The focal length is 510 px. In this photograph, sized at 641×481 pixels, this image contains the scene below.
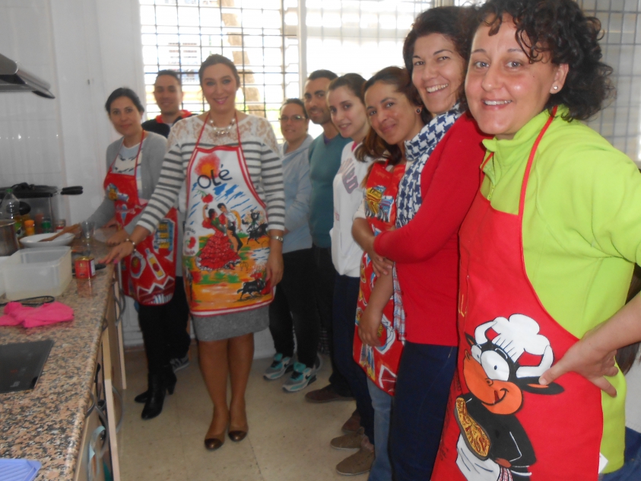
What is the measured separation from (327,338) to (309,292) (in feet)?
1.30

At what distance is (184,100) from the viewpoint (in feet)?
10.5

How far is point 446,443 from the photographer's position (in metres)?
1.02

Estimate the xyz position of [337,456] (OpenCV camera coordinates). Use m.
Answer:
(0.07, 0.91, 2.15)

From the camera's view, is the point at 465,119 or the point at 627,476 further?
the point at 465,119

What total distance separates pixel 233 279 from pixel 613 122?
277cm

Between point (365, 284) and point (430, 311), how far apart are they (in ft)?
1.46

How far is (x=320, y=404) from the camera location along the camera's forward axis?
2.58 m

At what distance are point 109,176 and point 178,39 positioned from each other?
1.16 m

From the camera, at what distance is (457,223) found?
3.66 ft

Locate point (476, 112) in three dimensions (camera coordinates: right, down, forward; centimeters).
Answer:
(26, -21, 86)

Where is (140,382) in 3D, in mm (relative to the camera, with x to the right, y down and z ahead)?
(-984, 774, 2755)

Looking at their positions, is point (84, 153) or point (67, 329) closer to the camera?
point (67, 329)

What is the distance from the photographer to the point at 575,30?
797 millimetres

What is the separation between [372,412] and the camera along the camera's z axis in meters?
1.92

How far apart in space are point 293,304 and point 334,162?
807 mm

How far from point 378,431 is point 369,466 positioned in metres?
0.51

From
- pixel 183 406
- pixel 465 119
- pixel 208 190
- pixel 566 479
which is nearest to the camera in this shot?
pixel 566 479

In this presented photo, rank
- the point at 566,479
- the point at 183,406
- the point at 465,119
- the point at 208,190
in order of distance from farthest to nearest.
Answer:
the point at 183,406, the point at 208,190, the point at 465,119, the point at 566,479

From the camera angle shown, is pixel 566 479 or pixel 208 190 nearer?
pixel 566 479

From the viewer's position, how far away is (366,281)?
5.26ft

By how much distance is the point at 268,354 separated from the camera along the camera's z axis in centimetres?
313

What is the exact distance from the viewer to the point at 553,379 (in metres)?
0.79
